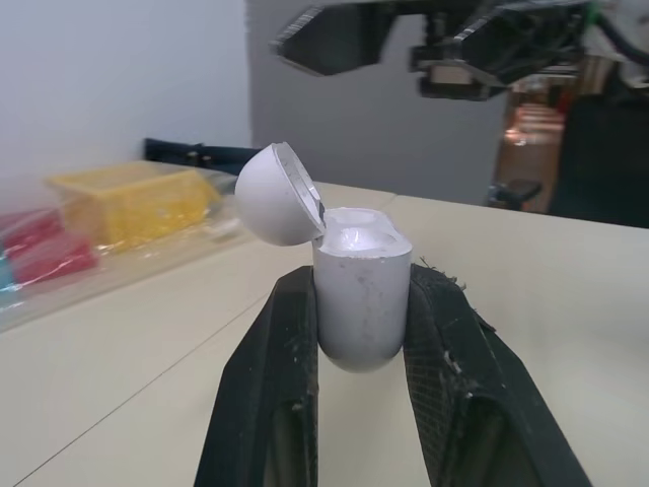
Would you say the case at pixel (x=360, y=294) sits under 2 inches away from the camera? Nope.
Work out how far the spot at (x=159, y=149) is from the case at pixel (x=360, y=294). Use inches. 27.5
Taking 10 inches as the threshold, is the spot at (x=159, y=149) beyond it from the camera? Yep.
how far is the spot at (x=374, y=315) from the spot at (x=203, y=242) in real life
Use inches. 17.2
